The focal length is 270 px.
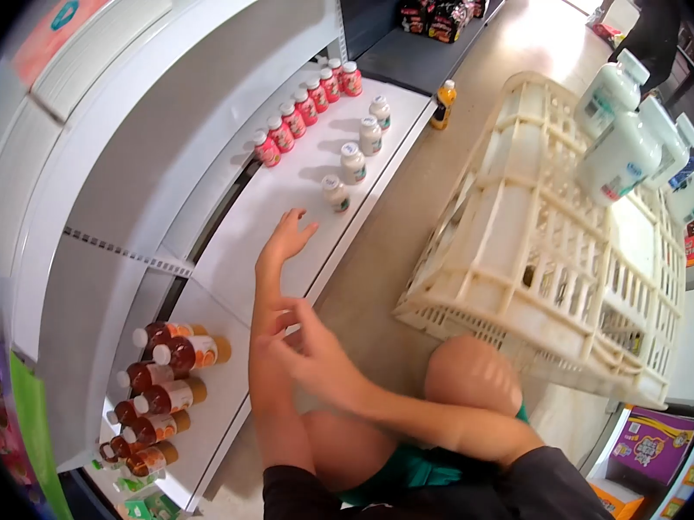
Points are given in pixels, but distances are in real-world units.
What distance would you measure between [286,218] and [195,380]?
509mm

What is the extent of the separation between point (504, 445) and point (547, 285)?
0.675 feet

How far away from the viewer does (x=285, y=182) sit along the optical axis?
2.375ft

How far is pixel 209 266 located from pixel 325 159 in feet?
1.470

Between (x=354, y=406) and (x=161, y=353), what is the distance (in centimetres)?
41.8

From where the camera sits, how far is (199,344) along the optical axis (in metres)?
0.510

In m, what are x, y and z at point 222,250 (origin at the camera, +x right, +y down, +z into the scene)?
(-0.355, -0.025, 0.704)

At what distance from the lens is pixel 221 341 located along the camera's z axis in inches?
23.94

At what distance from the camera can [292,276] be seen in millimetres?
659

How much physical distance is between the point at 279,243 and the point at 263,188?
357 mm

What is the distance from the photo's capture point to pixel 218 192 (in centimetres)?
75.7

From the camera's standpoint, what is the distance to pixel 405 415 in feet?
0.736

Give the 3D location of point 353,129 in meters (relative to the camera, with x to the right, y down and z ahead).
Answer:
(0.016, -0.380, 0.715)

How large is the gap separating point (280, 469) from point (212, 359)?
366 mm

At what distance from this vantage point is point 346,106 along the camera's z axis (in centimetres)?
78.0

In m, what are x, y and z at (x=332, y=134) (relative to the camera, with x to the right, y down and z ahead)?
(-0.047, -0.374, 0.735)

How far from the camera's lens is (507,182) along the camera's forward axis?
19.5 centimetres

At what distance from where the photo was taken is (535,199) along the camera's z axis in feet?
0.571
